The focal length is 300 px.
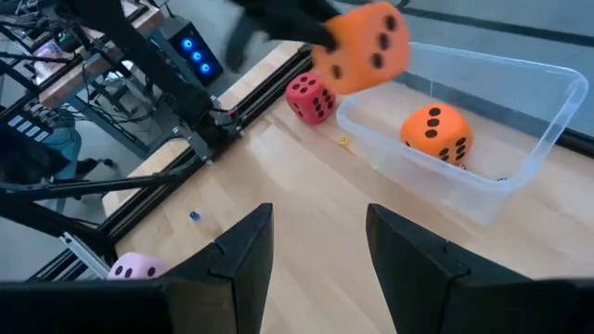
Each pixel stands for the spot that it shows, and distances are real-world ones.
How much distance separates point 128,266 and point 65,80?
5.080 ft

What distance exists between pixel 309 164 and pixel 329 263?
208 millimetres

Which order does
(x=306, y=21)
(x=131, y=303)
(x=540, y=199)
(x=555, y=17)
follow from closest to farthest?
1. (x=131, y=303)
2. (x=306, y=21)
3. (x=540, y=199)
4. (x=555, y=17)

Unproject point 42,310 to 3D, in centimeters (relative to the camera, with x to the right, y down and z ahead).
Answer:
(-3.0, 1.7, 3.5)

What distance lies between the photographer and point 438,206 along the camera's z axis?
47.2cm

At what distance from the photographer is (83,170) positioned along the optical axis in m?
2.25

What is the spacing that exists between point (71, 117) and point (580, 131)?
2201 millimetres

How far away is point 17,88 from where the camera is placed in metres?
1.70

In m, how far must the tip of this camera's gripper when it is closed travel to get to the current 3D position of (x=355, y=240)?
0.41

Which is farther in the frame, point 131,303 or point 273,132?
point 273,132

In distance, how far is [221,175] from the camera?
2.302 ft

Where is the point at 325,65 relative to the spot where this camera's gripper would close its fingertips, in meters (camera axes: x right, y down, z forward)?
(0.024, -0.135, 0.240)

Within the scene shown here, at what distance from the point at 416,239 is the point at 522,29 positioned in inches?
85.76

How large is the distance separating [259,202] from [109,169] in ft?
7.21

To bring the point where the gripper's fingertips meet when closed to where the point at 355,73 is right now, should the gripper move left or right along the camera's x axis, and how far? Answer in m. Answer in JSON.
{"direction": "right", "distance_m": 0.054}

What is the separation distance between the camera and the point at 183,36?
2400 millimetres

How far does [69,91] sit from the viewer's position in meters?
1.60

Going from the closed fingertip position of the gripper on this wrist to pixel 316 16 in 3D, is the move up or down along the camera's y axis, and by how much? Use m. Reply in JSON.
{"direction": "up", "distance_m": 0.182}

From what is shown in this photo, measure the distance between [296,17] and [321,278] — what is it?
14.86 inches

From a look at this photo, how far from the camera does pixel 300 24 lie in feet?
1.01

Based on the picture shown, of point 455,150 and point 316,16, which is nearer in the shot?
point 316,16

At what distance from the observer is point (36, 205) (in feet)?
1.91

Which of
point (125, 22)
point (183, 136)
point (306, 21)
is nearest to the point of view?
point (306, 21)

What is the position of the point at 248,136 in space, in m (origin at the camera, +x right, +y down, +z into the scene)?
(-0.115, -0.071, 0.742)

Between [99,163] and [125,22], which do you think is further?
[99,163]

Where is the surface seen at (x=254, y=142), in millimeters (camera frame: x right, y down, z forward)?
(-97, -56, 721)

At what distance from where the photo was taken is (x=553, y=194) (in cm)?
41.9
